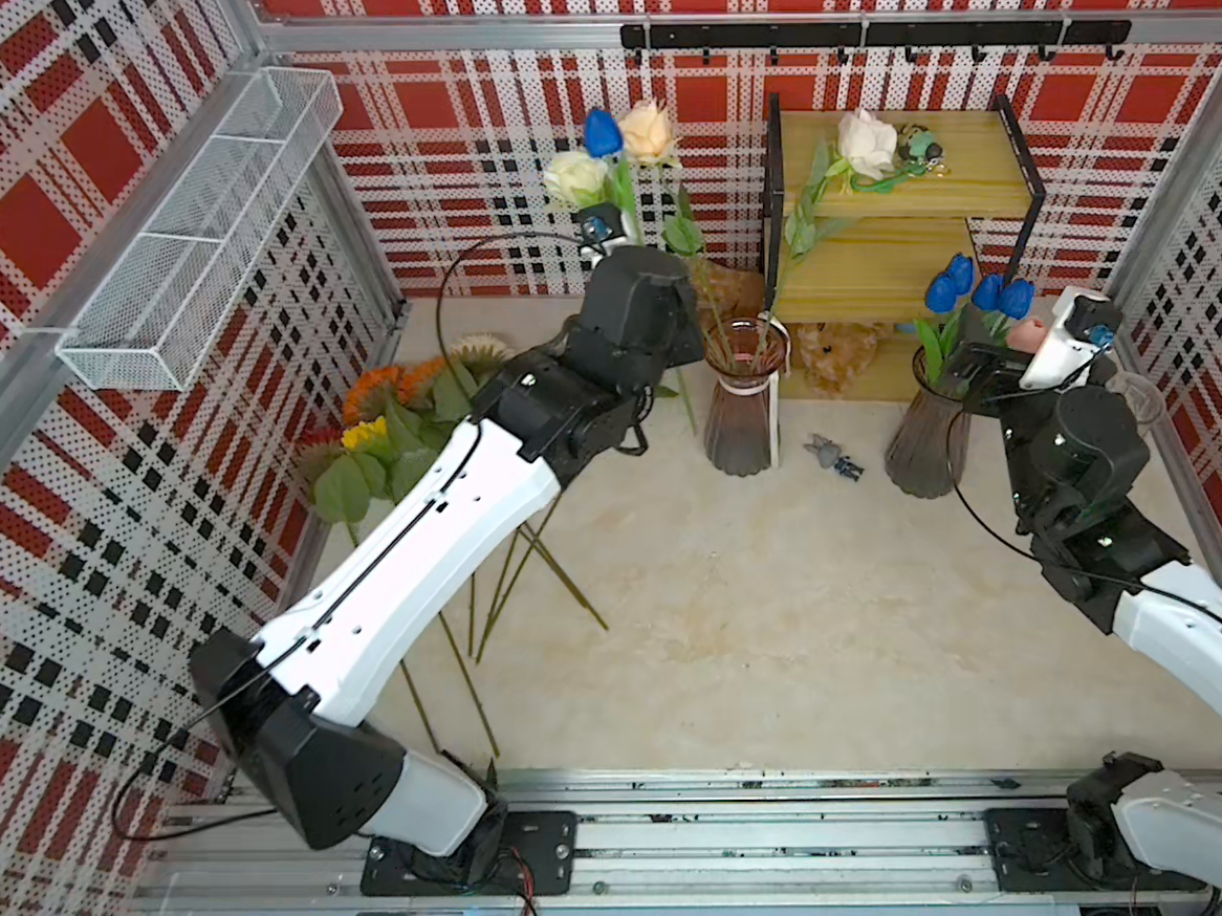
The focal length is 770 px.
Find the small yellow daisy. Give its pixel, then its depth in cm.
(347, 440), 100.8 cm
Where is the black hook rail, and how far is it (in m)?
(1047, 35), 0.908 m
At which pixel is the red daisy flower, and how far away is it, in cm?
(313, 449), 100.8 cm
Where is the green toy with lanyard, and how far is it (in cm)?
(918, 153), 89.5 cm
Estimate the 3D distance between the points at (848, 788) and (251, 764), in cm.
59.7
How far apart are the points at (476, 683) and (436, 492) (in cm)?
49.8
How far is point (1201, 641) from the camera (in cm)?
49.9
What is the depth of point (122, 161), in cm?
74.1
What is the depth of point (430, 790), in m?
0.570
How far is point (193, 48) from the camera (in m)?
0.833
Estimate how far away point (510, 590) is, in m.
0.934
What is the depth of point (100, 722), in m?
0.699
